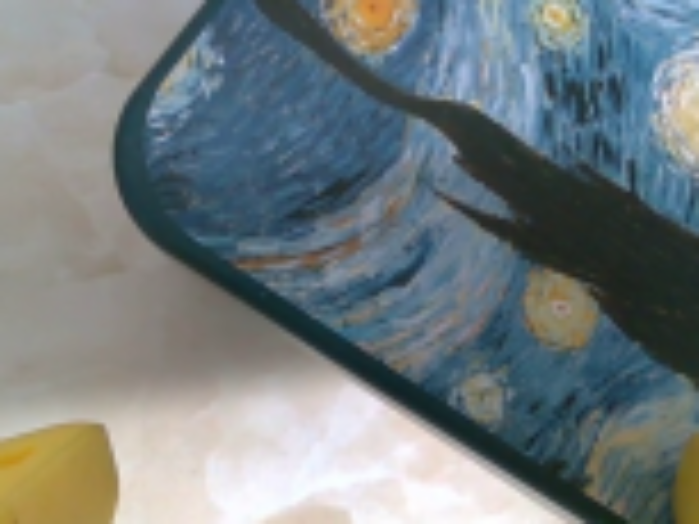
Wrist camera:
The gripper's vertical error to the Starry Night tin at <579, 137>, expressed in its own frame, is 4 cm up.
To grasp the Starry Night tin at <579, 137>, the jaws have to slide right.
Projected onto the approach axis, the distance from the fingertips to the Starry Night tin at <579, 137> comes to 2 cm.
